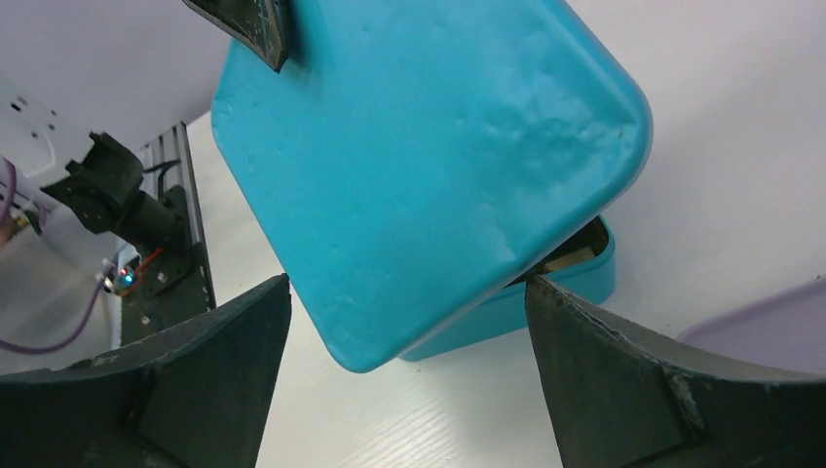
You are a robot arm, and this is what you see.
Input: distance from fingertips to the lid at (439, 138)? Report lengths in inches. Tell me briefly.
Output: Looks like 2.1 inches.
Input: lateral offset of the teal box at (494, 319) from the gripper fingers? Report lengths in inches. Tell me briefly.
Output: 2.4 inches to the right, roughly.
Input: Teleop check — nudging the hand 3.5 inches forward, would it still be short of the teal box at (494, 319)? Return a boolean.
Output: False
